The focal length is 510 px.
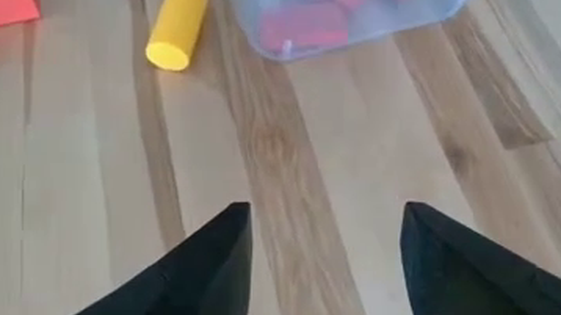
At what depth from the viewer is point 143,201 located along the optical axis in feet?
1.003

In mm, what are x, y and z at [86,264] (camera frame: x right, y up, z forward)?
(-109, -60, 286)

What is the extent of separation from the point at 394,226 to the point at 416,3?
15.9 cm

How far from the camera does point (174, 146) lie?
12.75 inches

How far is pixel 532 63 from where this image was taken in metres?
0.385

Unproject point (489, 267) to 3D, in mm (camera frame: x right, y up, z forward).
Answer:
(31, -16, 75)

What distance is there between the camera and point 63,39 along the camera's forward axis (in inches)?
13.90

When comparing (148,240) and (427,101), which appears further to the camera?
(427,101)

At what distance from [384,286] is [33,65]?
270mm

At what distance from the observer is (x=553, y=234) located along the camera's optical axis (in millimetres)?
323

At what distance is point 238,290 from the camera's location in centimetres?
9.4

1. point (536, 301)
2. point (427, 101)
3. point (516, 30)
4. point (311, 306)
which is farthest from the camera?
point (516, 30)

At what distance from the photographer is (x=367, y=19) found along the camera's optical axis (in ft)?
1.146

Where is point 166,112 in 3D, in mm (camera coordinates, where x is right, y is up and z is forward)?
(-75, 30, 335)

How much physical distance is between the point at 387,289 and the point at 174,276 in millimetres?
245

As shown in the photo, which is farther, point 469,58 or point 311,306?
point 469,58

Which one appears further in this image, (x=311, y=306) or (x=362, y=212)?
(x=362, y=212)

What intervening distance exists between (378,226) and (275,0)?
0.493 ft

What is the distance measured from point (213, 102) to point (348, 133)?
0.093 meters

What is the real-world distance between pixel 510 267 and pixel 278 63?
0.987 feet

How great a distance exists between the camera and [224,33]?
0.369 metres

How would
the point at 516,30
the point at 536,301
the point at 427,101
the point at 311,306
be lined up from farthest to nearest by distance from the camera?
the point at 516,30
the point at 427,101
the point at 311,306
the point at 536,301

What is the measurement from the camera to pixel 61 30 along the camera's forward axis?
0.356 metres
